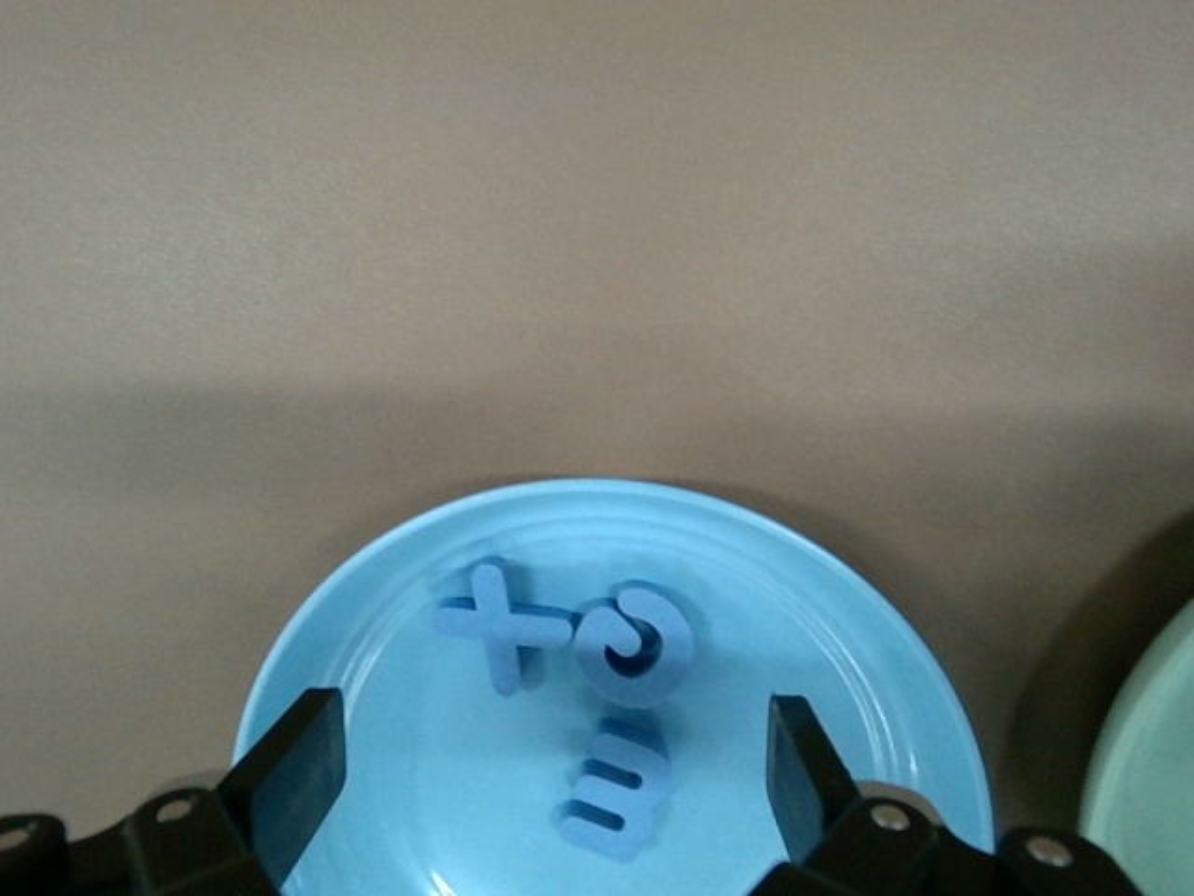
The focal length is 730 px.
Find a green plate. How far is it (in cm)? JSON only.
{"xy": [1138, 801], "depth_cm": 18.4}
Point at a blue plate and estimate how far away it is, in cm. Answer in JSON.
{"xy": [461, 770], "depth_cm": 20.8}
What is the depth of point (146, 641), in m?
0.216
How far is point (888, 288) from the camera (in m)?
0.184
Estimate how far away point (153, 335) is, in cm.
20.1
